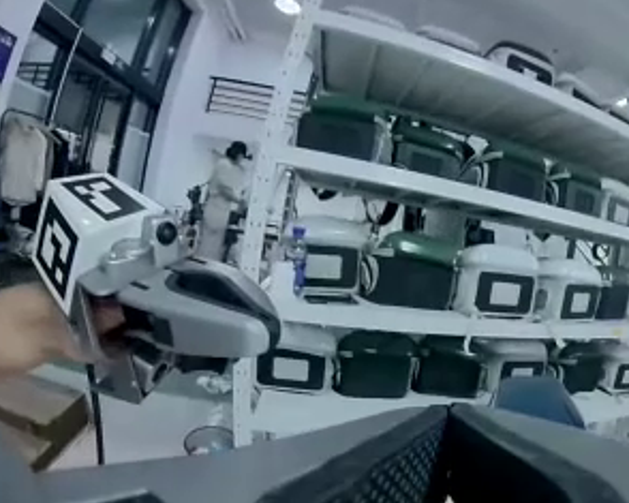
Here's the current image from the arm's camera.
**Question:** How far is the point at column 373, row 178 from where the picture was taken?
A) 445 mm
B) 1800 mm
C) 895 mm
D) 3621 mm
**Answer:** C)

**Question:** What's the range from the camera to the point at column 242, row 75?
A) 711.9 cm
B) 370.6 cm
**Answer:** A)

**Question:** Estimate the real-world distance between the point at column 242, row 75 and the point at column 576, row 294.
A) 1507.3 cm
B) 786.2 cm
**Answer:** B)

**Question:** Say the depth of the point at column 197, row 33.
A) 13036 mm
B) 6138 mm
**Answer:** B)

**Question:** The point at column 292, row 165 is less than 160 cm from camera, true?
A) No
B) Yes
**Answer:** B)

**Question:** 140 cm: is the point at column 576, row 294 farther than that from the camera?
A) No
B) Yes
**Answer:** A)

